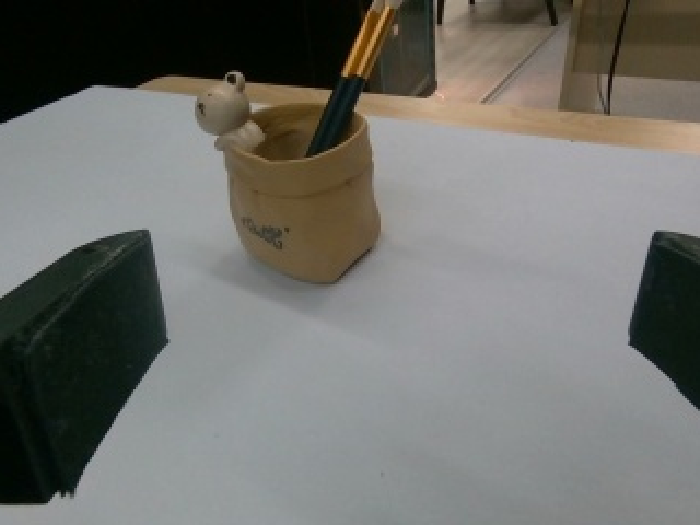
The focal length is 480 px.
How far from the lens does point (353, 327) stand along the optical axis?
23.6cm

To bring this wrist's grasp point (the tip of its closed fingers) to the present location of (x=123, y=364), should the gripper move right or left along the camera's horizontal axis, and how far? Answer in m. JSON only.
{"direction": "left", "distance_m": 0.050}

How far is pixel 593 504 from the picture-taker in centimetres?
15.4

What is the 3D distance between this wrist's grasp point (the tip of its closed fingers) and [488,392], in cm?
10.5

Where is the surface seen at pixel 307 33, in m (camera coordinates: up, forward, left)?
(0.668, 1.390, 0.123)

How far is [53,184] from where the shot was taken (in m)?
0.41

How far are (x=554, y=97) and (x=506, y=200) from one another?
2001 mm

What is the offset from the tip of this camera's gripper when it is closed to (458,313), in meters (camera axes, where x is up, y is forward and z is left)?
(-0.019, 0.120, -0.040)

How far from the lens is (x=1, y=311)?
63mm

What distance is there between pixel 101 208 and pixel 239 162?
19.4 cm

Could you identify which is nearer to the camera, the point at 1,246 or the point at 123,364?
the point at 123,364

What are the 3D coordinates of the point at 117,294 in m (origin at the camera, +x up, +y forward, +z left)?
(-0.005, 0.077, 0.037)

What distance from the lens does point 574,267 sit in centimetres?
24.5

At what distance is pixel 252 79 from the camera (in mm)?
1577

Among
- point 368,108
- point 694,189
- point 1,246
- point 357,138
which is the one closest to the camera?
point 357,138

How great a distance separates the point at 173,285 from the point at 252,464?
134 mm

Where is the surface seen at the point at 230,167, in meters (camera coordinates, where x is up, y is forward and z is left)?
(0.048, 0.243, 0.060)

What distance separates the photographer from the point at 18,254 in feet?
1.10

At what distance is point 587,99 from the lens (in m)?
1.49

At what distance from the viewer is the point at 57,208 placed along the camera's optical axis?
38.0 centimetres

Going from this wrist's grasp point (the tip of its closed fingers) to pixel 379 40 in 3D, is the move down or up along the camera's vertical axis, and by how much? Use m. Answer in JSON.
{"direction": "up", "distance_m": 0.122}

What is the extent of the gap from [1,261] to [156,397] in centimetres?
19.5

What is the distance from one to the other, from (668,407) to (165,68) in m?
1.57

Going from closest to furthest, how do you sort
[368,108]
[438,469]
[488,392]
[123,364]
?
1. [123,364]
2. [438,469]
3. [488,392]
4. [368,108]

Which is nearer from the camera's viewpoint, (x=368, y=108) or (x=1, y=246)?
(x=1, y=246)

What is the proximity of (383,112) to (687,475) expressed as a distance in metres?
0.41

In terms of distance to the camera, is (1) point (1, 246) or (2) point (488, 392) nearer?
(2) point (488, 392)
